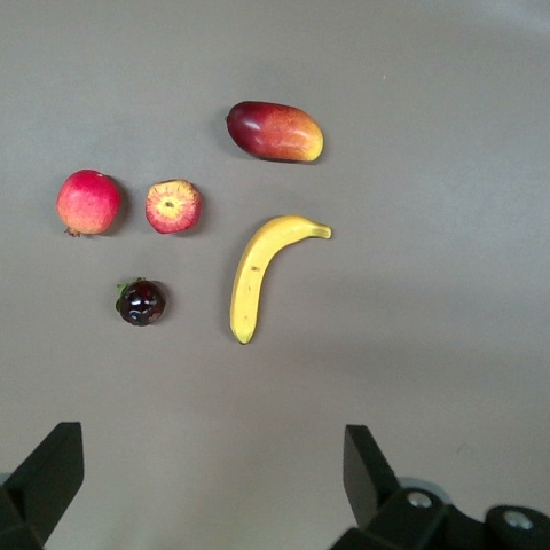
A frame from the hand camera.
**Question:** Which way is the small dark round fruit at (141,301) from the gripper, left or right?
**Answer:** Going by the photo, left.

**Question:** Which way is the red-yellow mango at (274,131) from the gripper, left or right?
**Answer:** Going by the photo, right.

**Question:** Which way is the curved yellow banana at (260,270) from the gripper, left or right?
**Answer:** Going by the photo, right.

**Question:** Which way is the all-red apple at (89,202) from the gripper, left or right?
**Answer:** Going by the photo, left.

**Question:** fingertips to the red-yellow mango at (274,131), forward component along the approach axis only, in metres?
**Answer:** Looks like 0.383 metres.

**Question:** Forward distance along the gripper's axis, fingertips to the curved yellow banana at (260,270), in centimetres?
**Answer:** 41.0 centimetres along the approach axis.

